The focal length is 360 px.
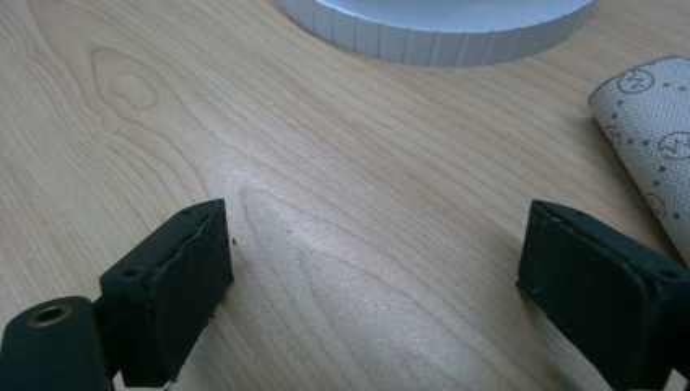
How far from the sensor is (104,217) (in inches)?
4.27

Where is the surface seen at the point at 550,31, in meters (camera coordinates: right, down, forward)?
(0.080, -0.063, 0.135)

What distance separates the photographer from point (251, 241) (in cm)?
10.5

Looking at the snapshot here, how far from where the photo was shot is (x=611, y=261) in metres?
0.06

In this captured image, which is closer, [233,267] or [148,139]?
[233,267]

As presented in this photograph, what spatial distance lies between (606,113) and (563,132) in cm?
1.4

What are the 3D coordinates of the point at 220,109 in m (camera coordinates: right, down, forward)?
(-0.045, -0.031, 0.129)

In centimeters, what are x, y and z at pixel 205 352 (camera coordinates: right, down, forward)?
(-3.5, 4.0, 9.0)

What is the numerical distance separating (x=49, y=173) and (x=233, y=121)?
0.06m

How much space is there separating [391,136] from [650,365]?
8.8cm

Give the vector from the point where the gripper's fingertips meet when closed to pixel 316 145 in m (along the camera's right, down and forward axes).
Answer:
(-0.018, -0.023, 0.009)

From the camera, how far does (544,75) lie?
13.6cm

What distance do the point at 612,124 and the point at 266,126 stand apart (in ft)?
0.37

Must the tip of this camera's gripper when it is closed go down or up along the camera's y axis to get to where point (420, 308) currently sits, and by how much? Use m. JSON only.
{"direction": "down", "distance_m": 0.024}

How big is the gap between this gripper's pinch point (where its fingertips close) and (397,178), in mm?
15

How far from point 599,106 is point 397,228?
78 millimetres

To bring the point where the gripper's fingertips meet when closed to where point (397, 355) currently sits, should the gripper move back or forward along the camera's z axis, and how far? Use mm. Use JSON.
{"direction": "back", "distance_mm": 23}

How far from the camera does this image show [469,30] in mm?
127

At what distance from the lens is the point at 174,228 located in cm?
7.0

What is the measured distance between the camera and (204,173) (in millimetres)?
116

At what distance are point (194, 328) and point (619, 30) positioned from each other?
192 millimetres

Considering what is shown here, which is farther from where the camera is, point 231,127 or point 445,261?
point 231,127

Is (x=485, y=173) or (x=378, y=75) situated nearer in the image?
(x=485, y=173)

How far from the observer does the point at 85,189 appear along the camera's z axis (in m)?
0.11

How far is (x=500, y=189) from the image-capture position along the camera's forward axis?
0.368 ft
